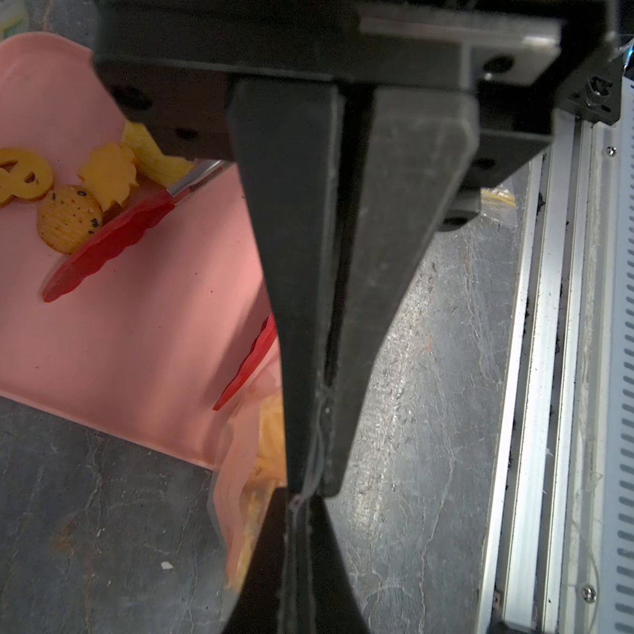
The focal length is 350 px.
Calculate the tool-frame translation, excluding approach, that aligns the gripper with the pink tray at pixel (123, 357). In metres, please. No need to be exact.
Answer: 0.11 meters left; 0.04 meters down.
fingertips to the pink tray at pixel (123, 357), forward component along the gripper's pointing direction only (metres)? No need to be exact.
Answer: 0.12 meters.
